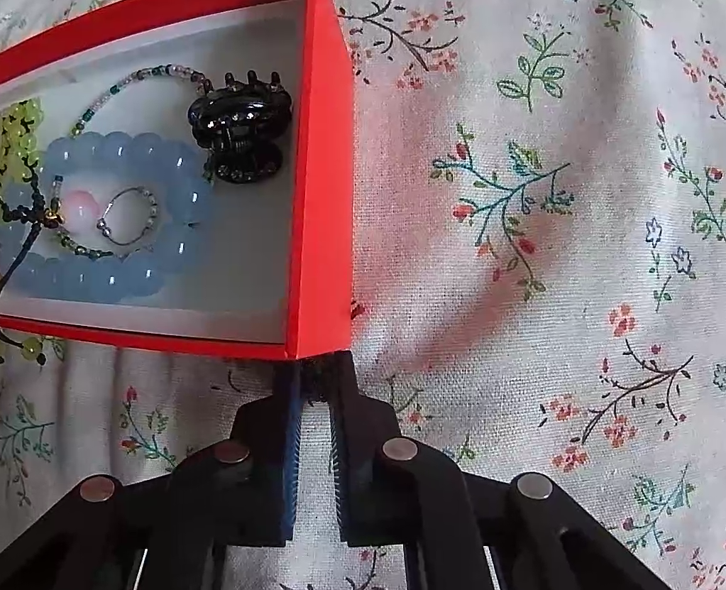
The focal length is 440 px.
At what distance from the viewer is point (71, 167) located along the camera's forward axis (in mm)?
102

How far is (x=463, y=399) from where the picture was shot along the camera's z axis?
0.396 ft

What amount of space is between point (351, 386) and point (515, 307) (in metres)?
0.05

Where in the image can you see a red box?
(323, 174)

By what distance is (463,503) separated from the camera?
0.223 ft

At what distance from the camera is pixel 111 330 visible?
0.08 meters

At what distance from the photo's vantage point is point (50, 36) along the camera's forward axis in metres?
0.10

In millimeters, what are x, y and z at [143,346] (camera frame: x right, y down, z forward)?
(-43, 11, 78)

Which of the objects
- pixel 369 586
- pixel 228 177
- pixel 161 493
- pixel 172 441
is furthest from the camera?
pixel 172 441

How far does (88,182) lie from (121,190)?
0.01 m

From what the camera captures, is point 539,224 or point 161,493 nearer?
point 161,493

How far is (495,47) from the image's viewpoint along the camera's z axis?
0.438 ft

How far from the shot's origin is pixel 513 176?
130mm

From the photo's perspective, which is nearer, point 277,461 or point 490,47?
point 277,461

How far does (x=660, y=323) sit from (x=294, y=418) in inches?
4.66

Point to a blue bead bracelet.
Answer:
(117, 208)

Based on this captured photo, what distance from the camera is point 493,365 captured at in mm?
121

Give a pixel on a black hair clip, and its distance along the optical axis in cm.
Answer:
(242, 130), 8.7 cm

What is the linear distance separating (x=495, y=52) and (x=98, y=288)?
148 mm

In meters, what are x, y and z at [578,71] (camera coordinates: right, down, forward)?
(0.081, -0.078, 0.130)
